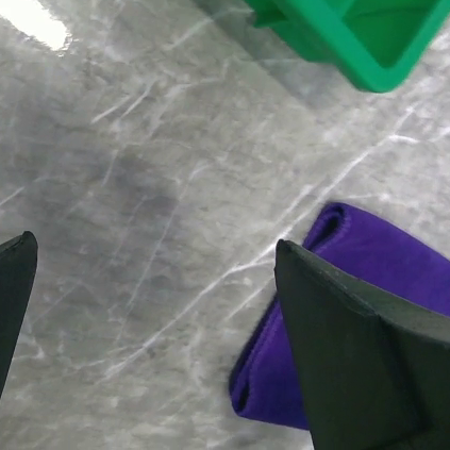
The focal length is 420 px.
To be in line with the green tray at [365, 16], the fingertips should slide 11.4 centimetres right.
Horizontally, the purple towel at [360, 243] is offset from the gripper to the right.
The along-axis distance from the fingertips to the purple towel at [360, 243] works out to 8.2 centimetres.
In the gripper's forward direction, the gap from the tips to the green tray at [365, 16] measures 14.7 centimetres.
